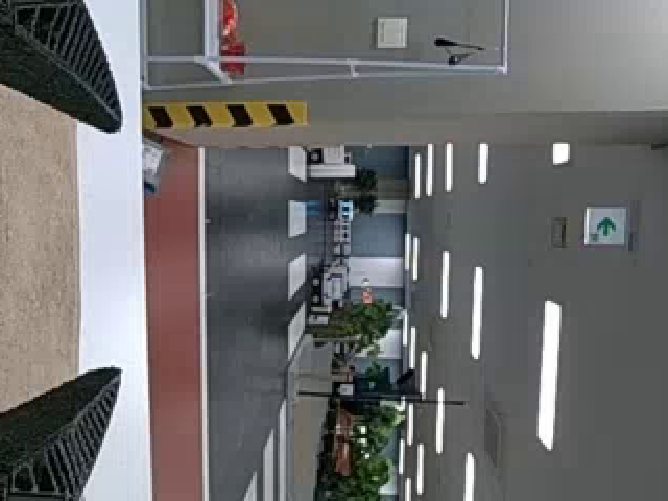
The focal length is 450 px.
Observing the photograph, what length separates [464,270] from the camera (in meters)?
7.241

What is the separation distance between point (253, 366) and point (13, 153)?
4472 millimetres

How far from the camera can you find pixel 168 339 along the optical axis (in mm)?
2553

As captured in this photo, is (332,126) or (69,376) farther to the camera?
(332,126)

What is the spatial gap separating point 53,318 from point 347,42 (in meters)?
1.873

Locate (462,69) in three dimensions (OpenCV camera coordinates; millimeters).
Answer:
(481, -681, 1731)

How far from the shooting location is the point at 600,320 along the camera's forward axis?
3206mm

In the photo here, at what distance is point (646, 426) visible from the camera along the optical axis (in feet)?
8.861

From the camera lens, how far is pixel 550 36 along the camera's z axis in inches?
73.88

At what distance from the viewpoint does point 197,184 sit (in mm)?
2904

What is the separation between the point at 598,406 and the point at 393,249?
752.1cm

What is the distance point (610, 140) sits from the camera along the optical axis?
2.484 m

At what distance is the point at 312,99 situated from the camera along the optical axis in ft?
6.430

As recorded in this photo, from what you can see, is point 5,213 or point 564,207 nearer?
point 5,213

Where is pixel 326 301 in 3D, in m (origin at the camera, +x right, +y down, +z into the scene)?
(-0.169, 1.072, 9.516)

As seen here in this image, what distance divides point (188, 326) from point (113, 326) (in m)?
2.564

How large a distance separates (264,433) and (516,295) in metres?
3.147

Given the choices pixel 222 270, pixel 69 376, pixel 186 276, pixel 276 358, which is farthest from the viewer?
pixel 276 358

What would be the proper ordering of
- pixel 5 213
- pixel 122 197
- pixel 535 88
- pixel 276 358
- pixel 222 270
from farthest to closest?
1. pixel 276 358
2. pixel 222 270
3. pixel 535 88
4. pixel 122 197
5. pixel 5 213

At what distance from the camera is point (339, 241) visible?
419.67 inches

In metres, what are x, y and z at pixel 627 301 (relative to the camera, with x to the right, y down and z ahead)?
(1.806, 0.316, 2.904)

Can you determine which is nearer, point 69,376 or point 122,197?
point 69,376

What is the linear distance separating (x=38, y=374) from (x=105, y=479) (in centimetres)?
16.3
